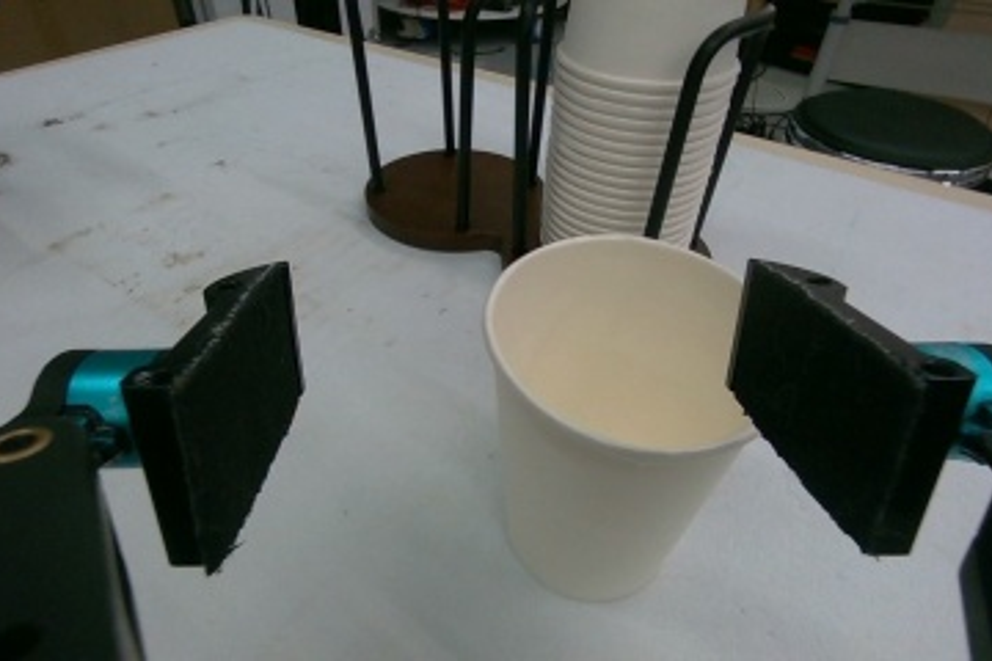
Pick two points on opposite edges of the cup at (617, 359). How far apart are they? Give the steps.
Real size: about 10.4 cm
Opposite edges: (606, 234), (639, 588)
Size in the image = sqrt((639 - 606)^2 + (588 - 234)^2) = 356 px
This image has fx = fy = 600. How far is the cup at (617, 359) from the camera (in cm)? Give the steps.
Depth = focal length * real size / size in the image = 600 * 10.4 / 356 = 17.5 cm
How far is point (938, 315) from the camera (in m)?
0.288
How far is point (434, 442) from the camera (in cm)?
22.8
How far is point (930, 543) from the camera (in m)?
0.197
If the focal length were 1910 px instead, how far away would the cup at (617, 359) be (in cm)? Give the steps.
Depth = focal length * real size / size in the image = 1910 * 10.4 / 356 = 55.8 cm
